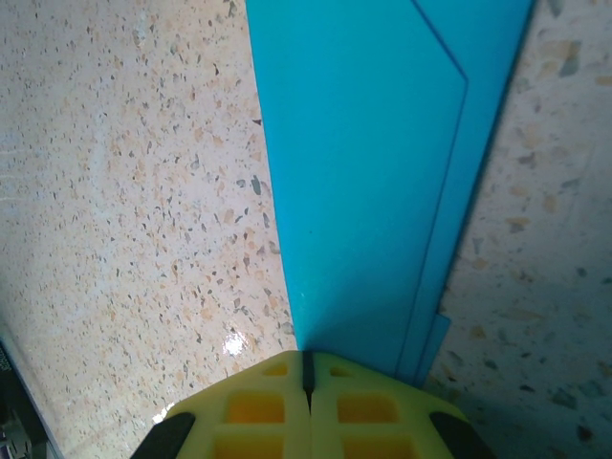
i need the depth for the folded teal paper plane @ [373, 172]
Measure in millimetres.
72
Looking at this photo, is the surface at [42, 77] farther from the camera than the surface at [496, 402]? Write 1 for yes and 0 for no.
1
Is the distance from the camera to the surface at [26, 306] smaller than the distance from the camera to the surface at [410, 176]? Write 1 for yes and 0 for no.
0
